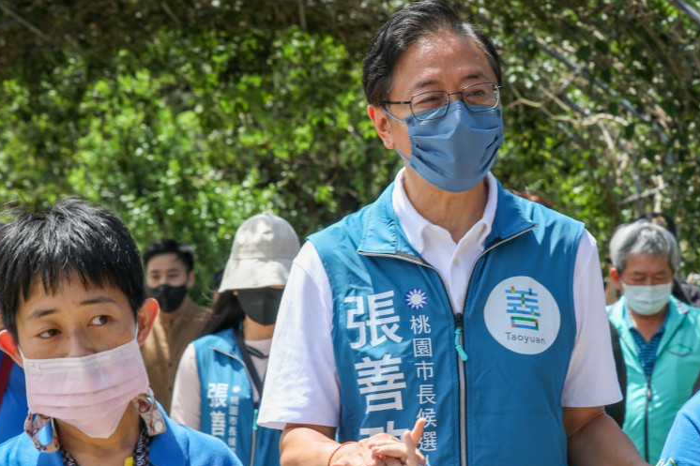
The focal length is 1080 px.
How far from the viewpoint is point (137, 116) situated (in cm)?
1189

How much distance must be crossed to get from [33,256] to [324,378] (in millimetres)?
640

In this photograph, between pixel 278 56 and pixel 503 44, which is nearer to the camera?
pixel 503 44

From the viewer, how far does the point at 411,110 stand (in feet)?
7.95

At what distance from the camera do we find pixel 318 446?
2.11m

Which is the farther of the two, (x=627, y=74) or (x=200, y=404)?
(x=627, y=74)

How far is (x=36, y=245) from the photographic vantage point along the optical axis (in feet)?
6.64

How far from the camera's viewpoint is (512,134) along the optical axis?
26.2 ft

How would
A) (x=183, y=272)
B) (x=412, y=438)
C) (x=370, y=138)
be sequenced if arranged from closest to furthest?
(x=412, y=438), (x=183, y=272), (x=370, y=138)

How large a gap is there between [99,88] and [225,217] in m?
2.46

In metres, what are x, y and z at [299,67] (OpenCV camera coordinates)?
(-0.40, -1.33, 8.89)

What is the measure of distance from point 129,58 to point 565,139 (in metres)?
3.51

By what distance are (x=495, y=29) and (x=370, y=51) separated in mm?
4988

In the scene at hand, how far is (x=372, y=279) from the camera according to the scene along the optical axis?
230cm

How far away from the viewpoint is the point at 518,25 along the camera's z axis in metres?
7.13

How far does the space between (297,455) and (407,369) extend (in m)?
0.28

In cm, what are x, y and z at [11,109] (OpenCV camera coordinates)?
(-313, -114, 1039)

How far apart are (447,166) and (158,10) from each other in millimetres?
6199

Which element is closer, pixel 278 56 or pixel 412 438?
pixel 412 438

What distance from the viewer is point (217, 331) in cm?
426

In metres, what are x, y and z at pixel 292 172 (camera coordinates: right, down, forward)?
(-0.72, -0.76, 13.83)

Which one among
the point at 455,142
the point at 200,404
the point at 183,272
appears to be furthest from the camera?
the point at 183,272

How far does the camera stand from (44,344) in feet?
6.61
